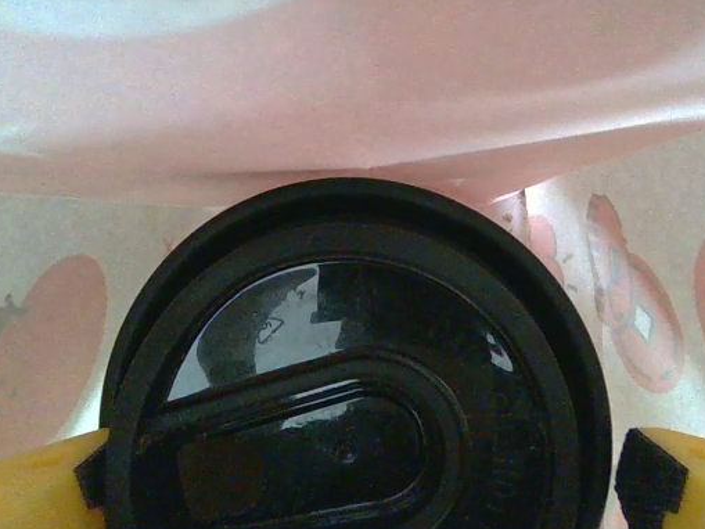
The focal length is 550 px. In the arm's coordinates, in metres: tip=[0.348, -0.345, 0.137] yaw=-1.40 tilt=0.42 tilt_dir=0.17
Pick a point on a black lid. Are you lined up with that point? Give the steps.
Black lid: at (355, 389)
Where the gripper would land: (378, 456)
Offset right in the picture ~ -0.004 m
Offset up in the picture ~ 0.013 m
Picture right, in the arm's axes = (cos(yaw), sin(yaw)) = (cos(-1.40), sin(-1.40)) = (0.170, -0.985)
Picture up, in the arm's axes = (-sin(yaw), cos(yaw)) = (0.985, 0.170)
Move = offset right * picture right + offset up * picture up = -0.004 * (0.170, -0.985) + 0.013 * (0.985, 0.170) = (0.012, 0.006) m
Target = tip + move = (0.348, -0.345) + (0.012, 0.006) = (0.360, -0.339) m
Distance to move = sqrt(0.012**2 + 0.006**2) = 0.013 m
Lined up (within 0.02 m)? 0.013 < 0.02, so yes
